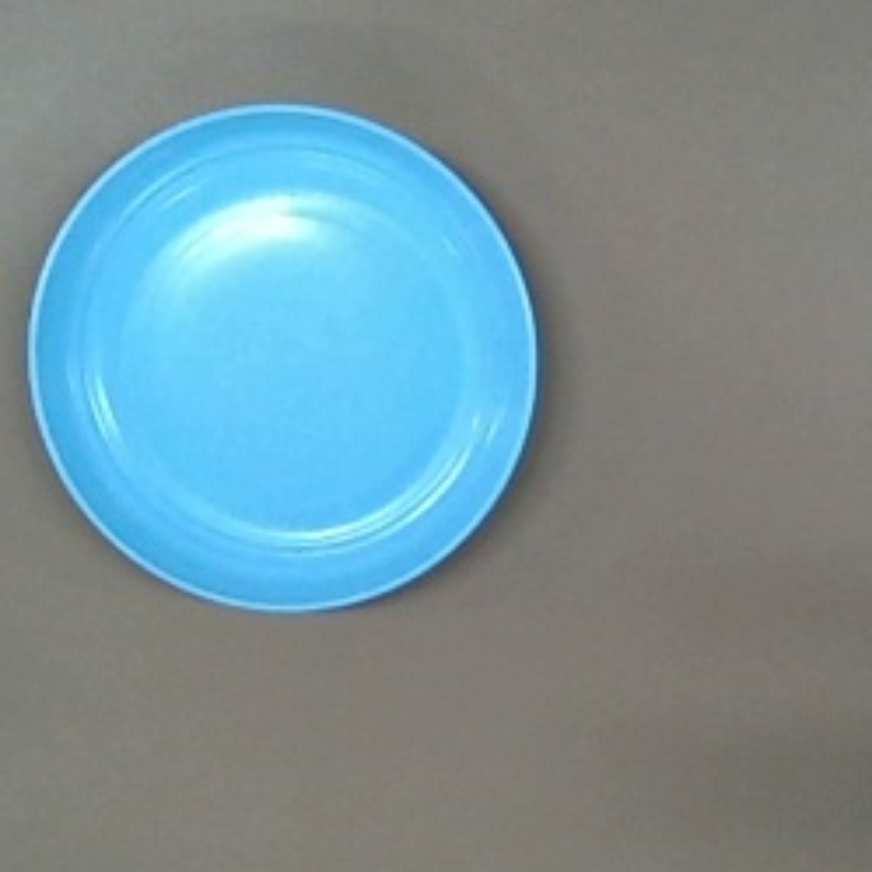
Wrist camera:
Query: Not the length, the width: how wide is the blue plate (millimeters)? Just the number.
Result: 201
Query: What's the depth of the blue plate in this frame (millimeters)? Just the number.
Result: 544
